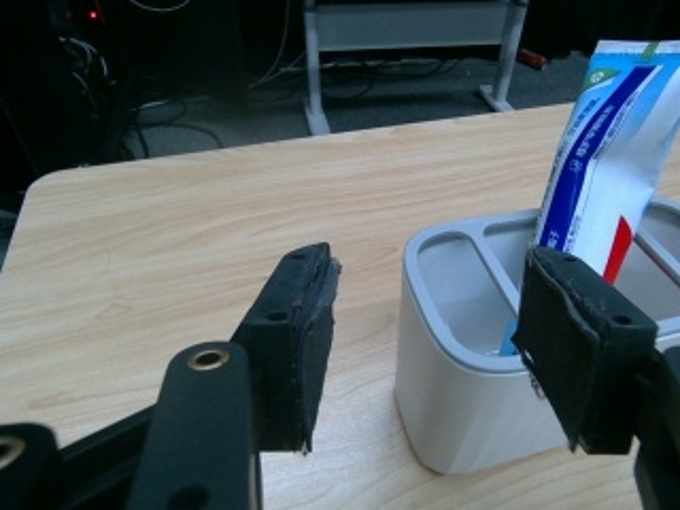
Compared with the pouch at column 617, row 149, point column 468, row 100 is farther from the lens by 1.663 meters.
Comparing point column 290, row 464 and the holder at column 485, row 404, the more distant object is point column 290, row 464.
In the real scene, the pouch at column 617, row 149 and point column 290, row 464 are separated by 0.218 meters, point to point.
